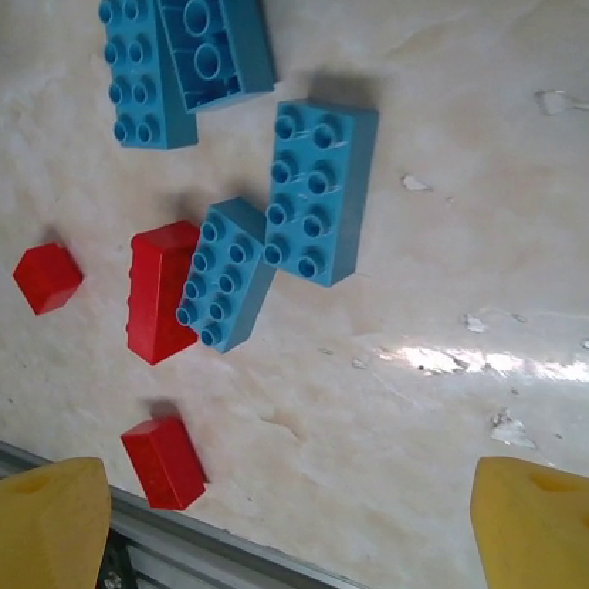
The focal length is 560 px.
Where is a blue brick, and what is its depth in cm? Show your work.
Location: (212, 13)
Endpoints: (165, 24), (258, 1)
Apparent span = √((258 − 165)² + (24 − 1)²) = 96 px
True span ≈ 3.7 cm
Depth = focal length × true span ÷ apparent span = 560 × 3.7 ÷ 96 = 21.6 cm
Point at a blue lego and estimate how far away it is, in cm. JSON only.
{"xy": [152, 118], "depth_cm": 23.8}
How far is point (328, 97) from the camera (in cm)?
20.7
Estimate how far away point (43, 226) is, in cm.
35.2
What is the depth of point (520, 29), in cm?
16.3
